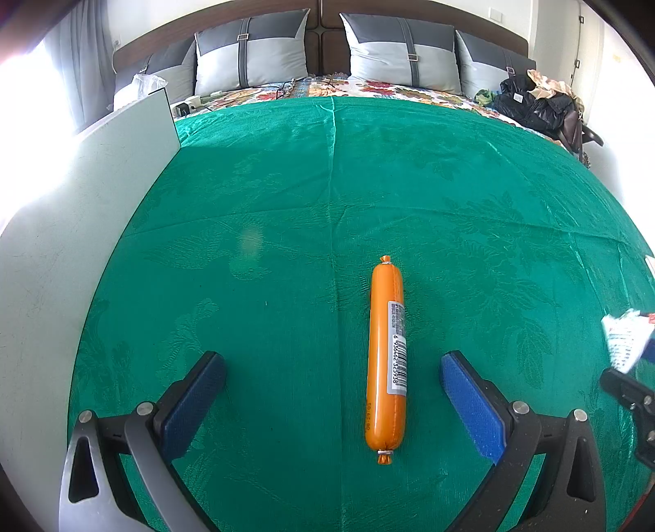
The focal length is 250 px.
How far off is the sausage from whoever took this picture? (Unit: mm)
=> 100mm.
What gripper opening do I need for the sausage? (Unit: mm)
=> 16mm.
